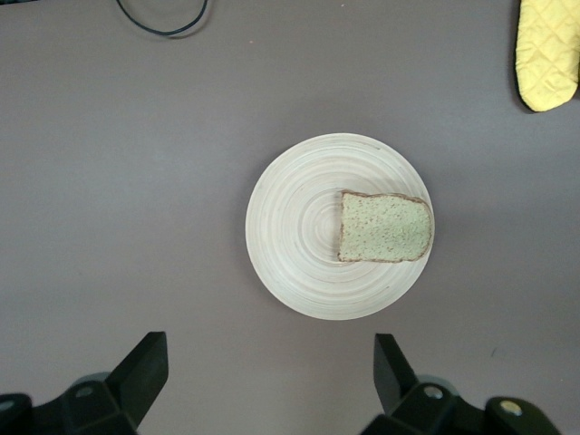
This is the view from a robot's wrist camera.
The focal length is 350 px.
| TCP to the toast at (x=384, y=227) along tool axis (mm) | 401 |
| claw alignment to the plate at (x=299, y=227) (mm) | right 21, up 14 |
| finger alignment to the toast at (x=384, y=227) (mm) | right 156, up 17 |
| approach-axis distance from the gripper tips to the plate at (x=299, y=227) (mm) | 427 |
